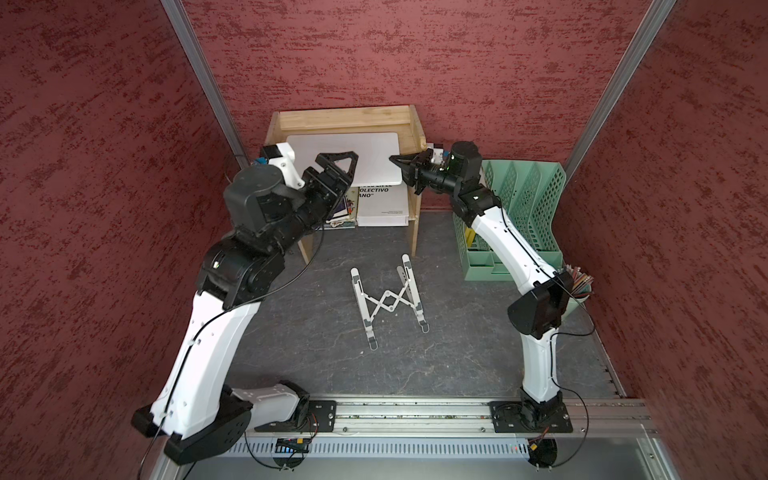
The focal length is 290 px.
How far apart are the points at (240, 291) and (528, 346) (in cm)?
55.6
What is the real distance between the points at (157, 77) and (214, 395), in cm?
74.2
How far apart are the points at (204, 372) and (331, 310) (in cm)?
60.3
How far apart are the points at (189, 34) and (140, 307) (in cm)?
69.0
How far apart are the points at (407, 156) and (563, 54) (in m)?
0.54
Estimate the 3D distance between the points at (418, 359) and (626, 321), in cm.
61.0
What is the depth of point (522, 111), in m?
0.93
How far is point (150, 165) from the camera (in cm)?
66.6
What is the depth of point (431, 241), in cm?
113.6
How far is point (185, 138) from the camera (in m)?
0.77
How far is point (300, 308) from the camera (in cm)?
95.5
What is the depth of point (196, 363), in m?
0.35
